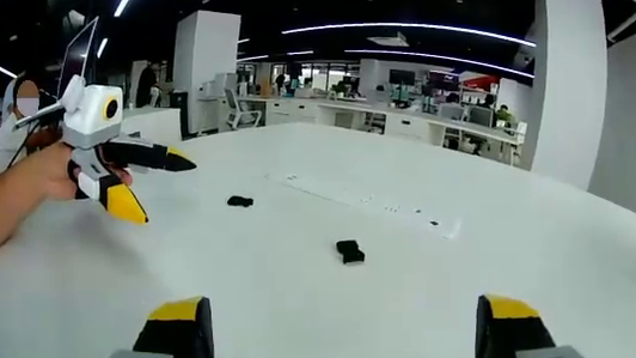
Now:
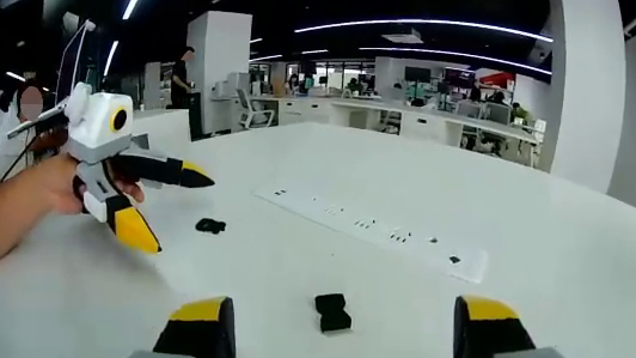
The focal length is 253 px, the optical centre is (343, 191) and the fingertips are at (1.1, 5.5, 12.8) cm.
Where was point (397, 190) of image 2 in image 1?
[389, 179]
